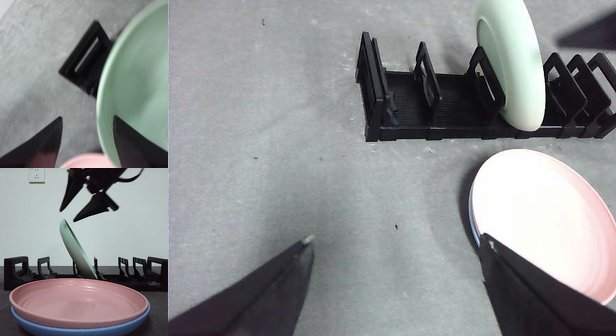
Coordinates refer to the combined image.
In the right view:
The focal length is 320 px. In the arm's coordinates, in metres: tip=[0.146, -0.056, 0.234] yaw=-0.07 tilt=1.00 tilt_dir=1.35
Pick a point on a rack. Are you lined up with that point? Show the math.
Rack: at (407, 105)
Going straight down, the gripper lands at: (347, 335)
Offset right in the image: about 0.058 m
Offset up in the image: about 0.294 m
Image right, in the arm's axes = (cos(yaw), sin(yaw)) = (cos(-0.07), sin(-0.07)) = (0.998, -0.070)
Image up, in the arm's axes = (-sin(yaw), cos(yaw)) = (0.070, 0.998)
Move = offset right * image right + offset up * image up = 0.058 * (0.998, -0.070) + 0.294 * (0.070, 0.998) = (0.078, 0.289) m
Target = tip + move = (0.146, -0.056) + (0.078, 0.289) = (0.224, 0.233) m
Length of the move = sqrt(0.078^2 + 0.289^2) = 0.299 m
Lined up (within 0.02 m)? 0.299 >= 0.02, so no
